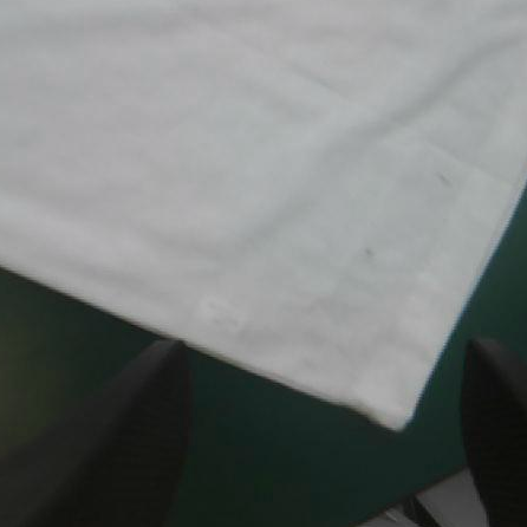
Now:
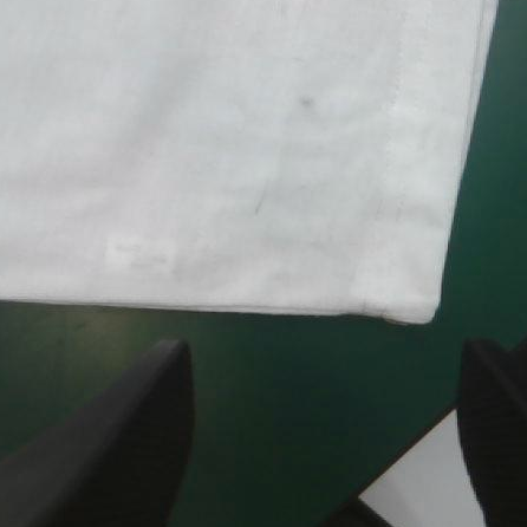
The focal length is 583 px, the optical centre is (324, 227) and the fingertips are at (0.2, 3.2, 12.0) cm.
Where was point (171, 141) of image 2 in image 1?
[273, 247]
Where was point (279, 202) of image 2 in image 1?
[326, 311]
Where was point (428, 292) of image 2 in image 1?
[405, 406]
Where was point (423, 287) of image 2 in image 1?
[403, 402]
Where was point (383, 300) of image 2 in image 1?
[372, 403]
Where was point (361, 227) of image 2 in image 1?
[374, 346]
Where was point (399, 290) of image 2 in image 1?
[386, 398]
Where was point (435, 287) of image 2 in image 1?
[411, 405]
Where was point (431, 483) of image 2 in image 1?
out of view
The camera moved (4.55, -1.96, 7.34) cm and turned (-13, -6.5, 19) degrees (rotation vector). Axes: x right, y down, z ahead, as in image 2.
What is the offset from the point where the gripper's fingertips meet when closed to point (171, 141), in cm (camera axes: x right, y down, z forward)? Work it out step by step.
Same point in image 1: (273, 247)
Lens distortion: small
Without the rotation = (273, 247) rotated by (13, 6.5, -19) degrees = (325, 121)
Disparity in x = 325 - 171 = 154 px
Pixels from centre = 325 - 324 = 1 px
Depth = (focal length * move right - pixels from centre * move ahead) / disparity = (583 * 4.55 - 1 * 7.34) / 154 = (2652.65 - 7.34) / 154 = 2645.31 / 154 = 17.2 cm
Right of the camera = (x - centre x) * depth / focal length = (171 - 324) * 17.2 / 583 = -4.5 cm
Down from the camera = (y - centre y) * depth / focal length = (141 - 227) * 17.2 / 583 = -2.5 cm
From the fingertips = (right, down, depth) - fingertips = (-4.5, -2.5, 17.2) - (0.2, 3.2, 12.0) = (-4.7, -5.7, 5.2) cm
Is that point where the fingertips would close? no
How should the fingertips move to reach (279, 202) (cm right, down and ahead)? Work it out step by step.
Same point in image 1: (326, 311)
Lens distortion: small
Without the rotation = (326, 311) rotated by (13, 6.5, -19) degrees = (397, 164)
Disparity in x = 397 - 279 = 118 px
Pixels from centre = 397 - 324 = 73 px
Depth = (focal length * move right - pixels from centre * move ahead) / disparity = (583 * 4.55 - 73 * 7.34) / 118 = (2652.65 - 535.82) / 118 = 2116.83 / 118 = 17.9 cm
Right of the camera = (x - centre x) * depth / focal length = (279 - 324) * 17.9 / 583 = -1.4 cm
Down from the camera = (y - centre y) * depth / focal length = (202 - 227) * 17.9 / 583 = -0.8 cm
From the fingertips = (right, down, depth) - fingertips = (-1.4, -0.8, 17.9) - (0.2, 3.2, 12.0) = (-1.6, -4.0, 5.9) cm
Is that point where the fingertips would close? no
